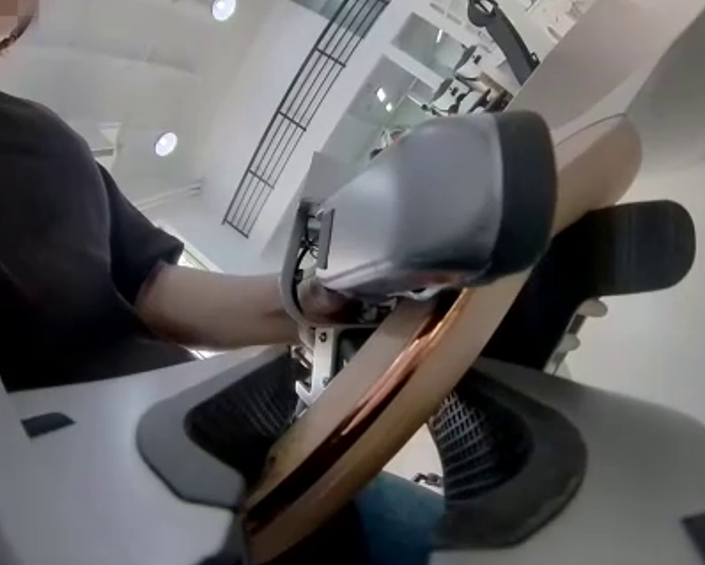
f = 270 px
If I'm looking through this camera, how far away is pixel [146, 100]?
The range from the camera to pixel [146, 100] is 155.2 in.
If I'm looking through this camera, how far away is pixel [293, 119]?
The range from the camera to pixel [293, 119] is 183.7 in.
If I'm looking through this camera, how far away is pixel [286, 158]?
The range from the camera to pixel [286, 158] is 201.8 in.
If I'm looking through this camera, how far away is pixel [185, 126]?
The range from the camera to pixel [185, 126] is 201.8 in.
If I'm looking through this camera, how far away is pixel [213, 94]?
The range from the camera to pixel [213, 94] is 183.0 in.
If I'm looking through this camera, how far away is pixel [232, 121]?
The range from the camera to pixel [232, 121] is 192.9 in.
